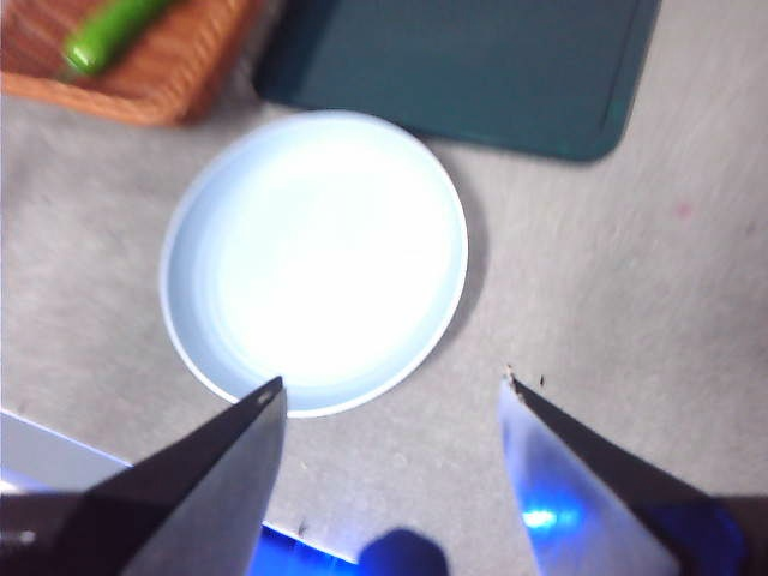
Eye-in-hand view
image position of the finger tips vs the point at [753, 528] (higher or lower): Higher.
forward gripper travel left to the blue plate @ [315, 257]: 10 inches.
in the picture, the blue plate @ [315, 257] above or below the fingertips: Above.
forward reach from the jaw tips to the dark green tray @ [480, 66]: 12 inches.
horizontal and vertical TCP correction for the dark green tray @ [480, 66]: Right: 2 inches, up: 3 inches.
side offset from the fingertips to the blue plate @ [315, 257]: Left: 2 inches.
